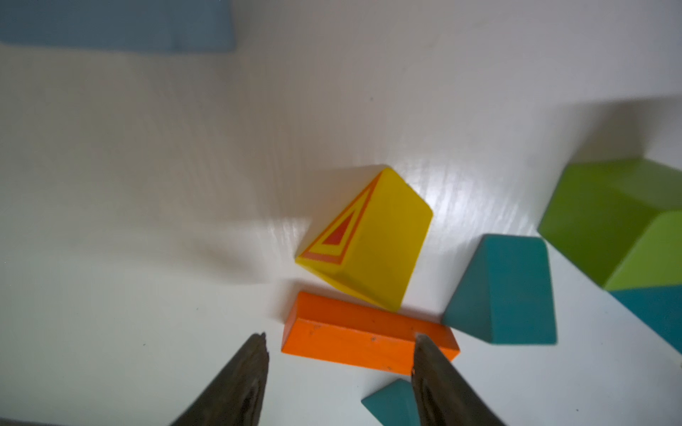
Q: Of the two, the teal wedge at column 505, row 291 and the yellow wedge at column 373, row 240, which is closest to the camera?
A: the yellow wedge
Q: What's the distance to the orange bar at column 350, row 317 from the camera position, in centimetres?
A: 11.4 cm
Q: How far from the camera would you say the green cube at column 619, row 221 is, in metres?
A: 0.073 m
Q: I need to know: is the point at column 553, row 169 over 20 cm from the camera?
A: nope
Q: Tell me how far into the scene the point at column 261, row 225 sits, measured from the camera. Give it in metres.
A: 0.094 m
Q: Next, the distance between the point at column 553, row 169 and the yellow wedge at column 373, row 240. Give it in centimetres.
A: 7.3 cm
